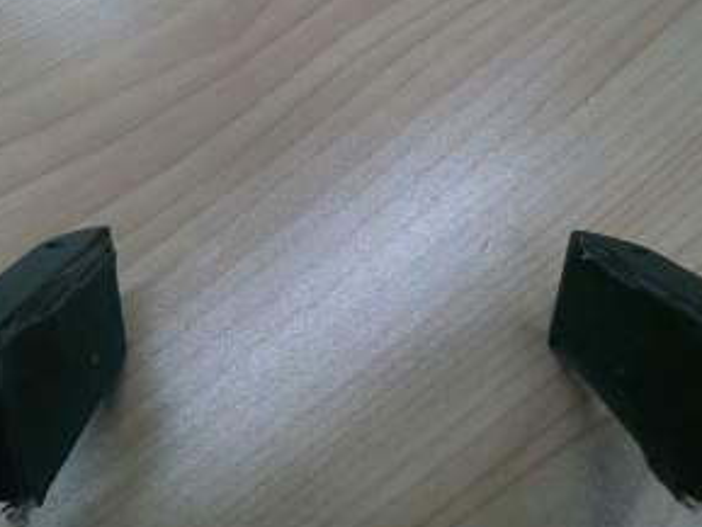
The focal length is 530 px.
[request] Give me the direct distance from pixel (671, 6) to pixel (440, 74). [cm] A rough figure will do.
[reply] About 7 centimeters, straight-line.
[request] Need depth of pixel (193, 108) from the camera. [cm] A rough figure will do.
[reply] It's roughly 12 centimeters from the lens.
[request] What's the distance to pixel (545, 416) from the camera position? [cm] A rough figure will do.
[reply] Maybe 10 centimeters.
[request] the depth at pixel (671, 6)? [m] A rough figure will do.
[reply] Roughly 0.15 meters.
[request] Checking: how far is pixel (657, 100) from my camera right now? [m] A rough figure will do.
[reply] Close to 0.14 meters.
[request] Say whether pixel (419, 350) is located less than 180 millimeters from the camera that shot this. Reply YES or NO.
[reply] YES
